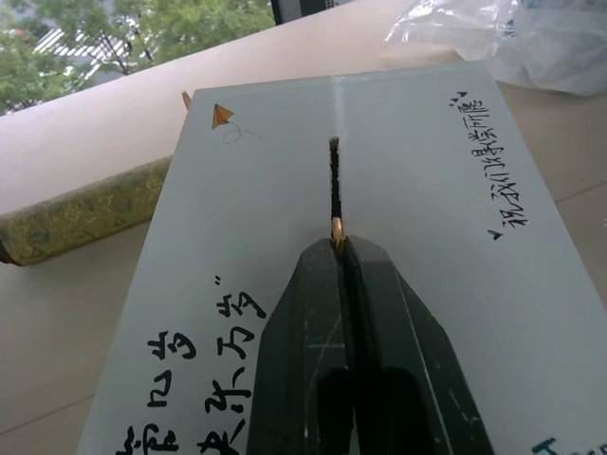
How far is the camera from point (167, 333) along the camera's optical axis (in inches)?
3.88

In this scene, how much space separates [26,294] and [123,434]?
0.248 meters

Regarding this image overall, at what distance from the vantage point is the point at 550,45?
29.3cm

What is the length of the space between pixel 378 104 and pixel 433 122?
2.2 cm

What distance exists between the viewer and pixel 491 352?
0.091 m

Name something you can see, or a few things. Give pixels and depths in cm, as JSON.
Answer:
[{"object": "gold coin", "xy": [336, 231], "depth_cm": 10.6}]

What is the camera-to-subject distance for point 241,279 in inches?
4.14

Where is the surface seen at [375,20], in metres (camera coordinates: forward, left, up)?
(0.435, -0.082, 0.241)

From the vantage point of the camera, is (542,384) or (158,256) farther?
(158,256)

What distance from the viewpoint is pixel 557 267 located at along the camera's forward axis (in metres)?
0.104

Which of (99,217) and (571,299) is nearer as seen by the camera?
(571,299)

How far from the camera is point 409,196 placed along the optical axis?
118 millimetres

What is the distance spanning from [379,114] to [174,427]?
118mm

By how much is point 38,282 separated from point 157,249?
22.4 centimetres

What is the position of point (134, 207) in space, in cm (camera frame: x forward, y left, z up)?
(28.1, 12.7, 1.6)

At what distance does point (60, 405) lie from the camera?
0.732 ft

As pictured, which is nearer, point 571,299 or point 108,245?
point 571,299

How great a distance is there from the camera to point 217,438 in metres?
0.082
